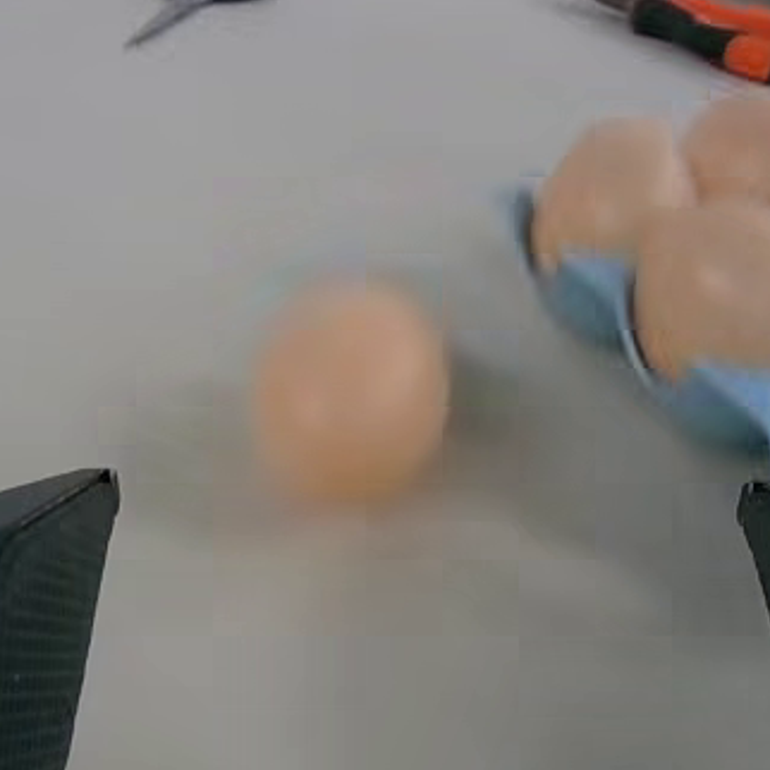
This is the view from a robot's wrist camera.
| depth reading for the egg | 17.3 centimeters |
